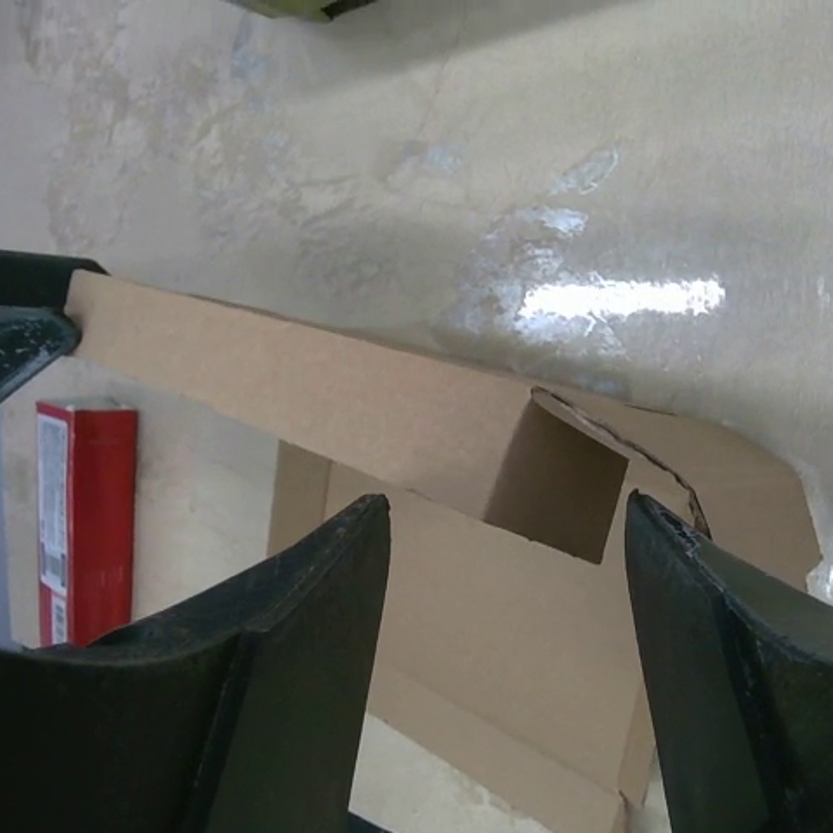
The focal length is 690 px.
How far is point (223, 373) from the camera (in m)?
0.187
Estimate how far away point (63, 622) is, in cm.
45.8
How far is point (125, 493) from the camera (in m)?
0.466
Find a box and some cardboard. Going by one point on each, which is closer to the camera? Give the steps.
Box: at (85, 438), depth ≈ 43.9 cm
Cardboard: at (509, 658), depth ≈ 31.0 cm
Depths: 31.0 < 43.9
Answer: cardboard
